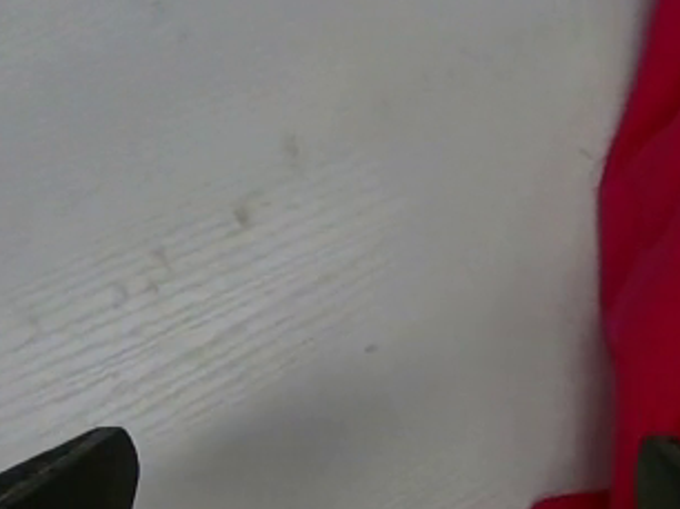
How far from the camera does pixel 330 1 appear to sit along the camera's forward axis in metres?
0.312

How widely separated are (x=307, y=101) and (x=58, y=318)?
0.110 m

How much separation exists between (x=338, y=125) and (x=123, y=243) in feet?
0.271

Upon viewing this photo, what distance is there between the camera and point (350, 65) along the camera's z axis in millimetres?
310

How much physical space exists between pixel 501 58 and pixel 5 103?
168 mm

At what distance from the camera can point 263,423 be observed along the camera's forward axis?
0.954ft

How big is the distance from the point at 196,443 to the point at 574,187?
0.160 metres

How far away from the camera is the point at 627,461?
0.272 m

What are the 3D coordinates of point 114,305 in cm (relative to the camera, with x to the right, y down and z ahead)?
(-7.3, 1.7, 29.2)

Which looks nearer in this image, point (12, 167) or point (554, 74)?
point (12, 167)

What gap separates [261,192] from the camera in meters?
0.301

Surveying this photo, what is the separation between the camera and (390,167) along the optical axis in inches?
12.08

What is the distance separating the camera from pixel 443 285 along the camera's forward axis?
0.994 ft

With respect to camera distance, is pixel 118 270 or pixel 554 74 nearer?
pixel 118 270

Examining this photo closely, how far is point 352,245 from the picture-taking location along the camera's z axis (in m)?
0.302

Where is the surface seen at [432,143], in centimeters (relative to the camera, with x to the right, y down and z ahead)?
(3.3, -3.8, 30.9)

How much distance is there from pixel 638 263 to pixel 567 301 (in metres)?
0.030

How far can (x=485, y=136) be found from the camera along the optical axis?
12.26 inches

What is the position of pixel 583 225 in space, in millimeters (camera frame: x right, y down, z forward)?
(88, -10, 311)

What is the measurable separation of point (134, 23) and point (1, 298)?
101 mm
